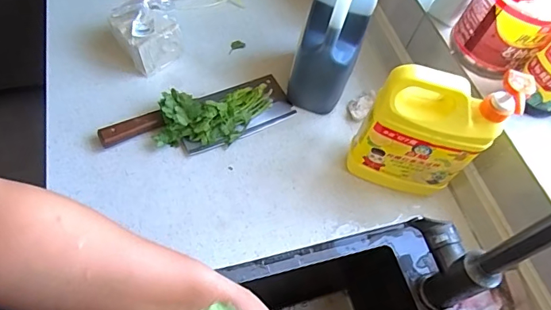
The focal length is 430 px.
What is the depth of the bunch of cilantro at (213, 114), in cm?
66.6
